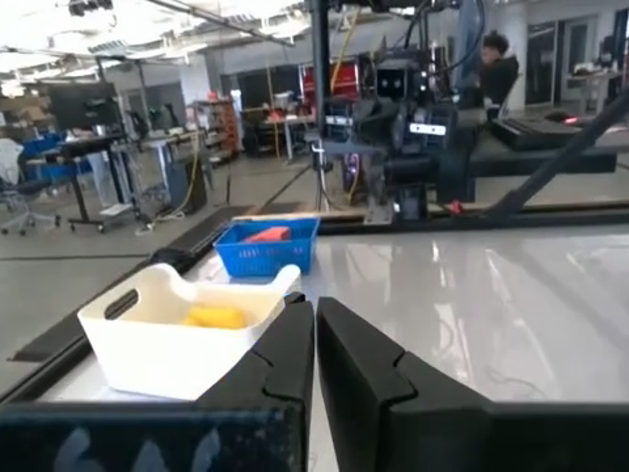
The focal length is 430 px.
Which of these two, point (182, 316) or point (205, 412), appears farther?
point (182, 316)

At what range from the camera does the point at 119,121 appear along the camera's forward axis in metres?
4.094

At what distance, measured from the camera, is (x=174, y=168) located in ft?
14.107

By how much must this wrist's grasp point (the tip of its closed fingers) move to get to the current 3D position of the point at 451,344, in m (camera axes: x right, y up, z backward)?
(0.126, -0.081, -0.297)

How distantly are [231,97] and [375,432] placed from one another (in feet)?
16.071

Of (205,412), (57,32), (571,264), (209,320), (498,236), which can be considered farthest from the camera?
(57,32)

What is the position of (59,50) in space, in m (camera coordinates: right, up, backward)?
(-2.690, 1.957, -4.229)

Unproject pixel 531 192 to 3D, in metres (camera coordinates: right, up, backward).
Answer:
(0.336, 0.068, -0.694)

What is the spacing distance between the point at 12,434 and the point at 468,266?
561 millimetres

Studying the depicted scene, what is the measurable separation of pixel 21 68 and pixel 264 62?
8.552 ft

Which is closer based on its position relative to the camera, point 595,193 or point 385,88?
point 385,88

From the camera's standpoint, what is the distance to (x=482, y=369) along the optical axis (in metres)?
0.369

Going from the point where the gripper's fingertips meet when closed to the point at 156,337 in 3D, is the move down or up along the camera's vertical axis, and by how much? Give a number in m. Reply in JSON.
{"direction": "down", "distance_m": 0.070}

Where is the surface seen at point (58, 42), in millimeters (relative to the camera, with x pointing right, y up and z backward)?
(-2693, 2033, -4211)

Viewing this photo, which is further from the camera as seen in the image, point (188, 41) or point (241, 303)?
point (188, 41)

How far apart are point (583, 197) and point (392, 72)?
36.2cm

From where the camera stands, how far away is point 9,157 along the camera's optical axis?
407.3cm

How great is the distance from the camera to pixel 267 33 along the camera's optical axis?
4538 millimetres

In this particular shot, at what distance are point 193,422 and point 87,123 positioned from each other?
4559 mm

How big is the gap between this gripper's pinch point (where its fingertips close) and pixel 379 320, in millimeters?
365

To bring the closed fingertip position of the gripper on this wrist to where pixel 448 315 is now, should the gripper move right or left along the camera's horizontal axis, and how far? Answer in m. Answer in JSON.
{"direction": "right", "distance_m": 0.138}

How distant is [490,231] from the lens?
647 mm

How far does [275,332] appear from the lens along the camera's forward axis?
8.2 cm

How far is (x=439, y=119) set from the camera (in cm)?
55.3

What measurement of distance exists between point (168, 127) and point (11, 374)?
316.2 centimetres

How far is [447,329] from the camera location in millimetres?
428

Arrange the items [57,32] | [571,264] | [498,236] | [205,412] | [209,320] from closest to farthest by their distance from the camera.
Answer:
[205,412] < [209,320] < [571,264] < [498,236] < [57,32]
